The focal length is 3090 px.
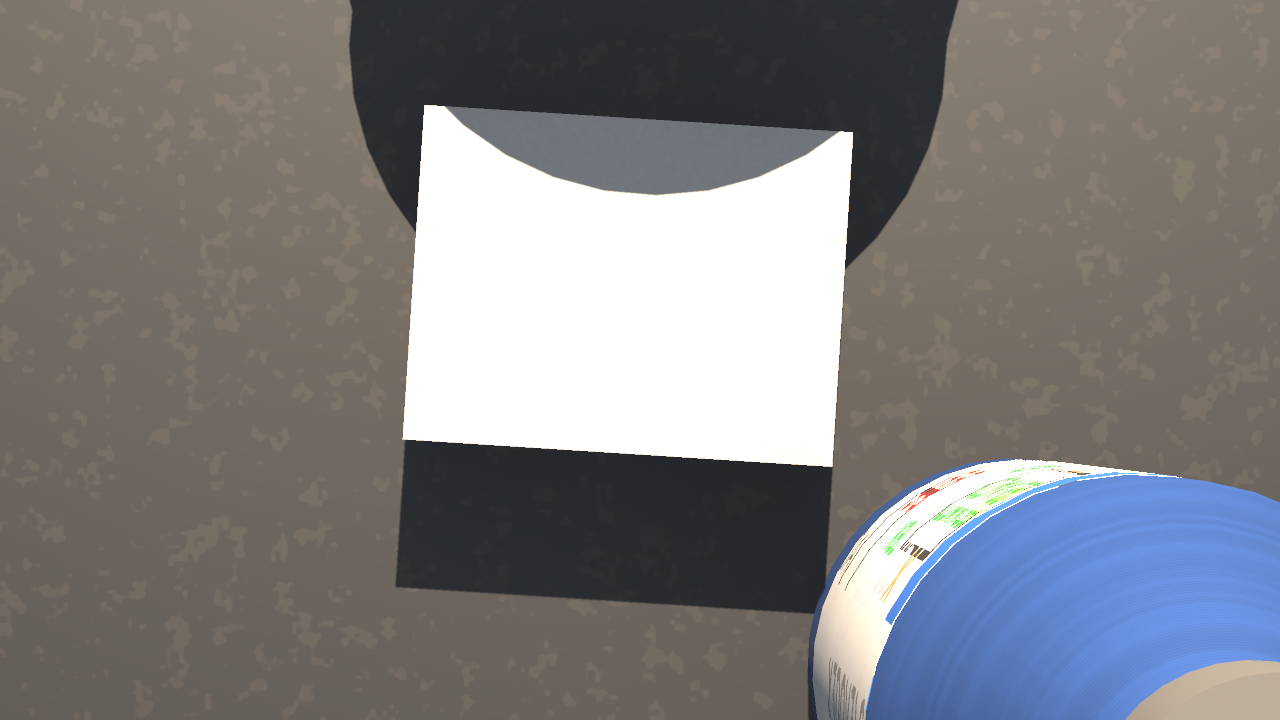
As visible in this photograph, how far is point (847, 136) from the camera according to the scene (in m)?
0.430

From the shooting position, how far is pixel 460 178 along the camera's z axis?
430mm

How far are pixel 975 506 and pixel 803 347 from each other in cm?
7.0

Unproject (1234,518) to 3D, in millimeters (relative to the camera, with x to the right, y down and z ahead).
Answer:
(61, 16, 317)

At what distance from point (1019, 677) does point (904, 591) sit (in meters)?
0.047

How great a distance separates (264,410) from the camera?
1.501ft

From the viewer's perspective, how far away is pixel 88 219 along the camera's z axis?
1.503 ft

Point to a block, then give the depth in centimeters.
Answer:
(628, 285), 43.0 centimeters

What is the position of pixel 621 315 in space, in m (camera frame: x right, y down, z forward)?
(-0.003, -0.006, 0.430)

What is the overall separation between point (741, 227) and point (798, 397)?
0.025 meters

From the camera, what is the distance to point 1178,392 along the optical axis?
0.458 metres

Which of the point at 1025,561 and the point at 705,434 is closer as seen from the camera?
the point at 1025,561

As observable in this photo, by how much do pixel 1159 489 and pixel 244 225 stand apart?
0.591 feet

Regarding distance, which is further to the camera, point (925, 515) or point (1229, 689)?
point (925, 515)

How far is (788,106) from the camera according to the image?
0.458 metres

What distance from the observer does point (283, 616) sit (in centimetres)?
45.7

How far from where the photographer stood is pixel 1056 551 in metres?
0.315

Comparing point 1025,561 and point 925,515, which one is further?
point 925,515
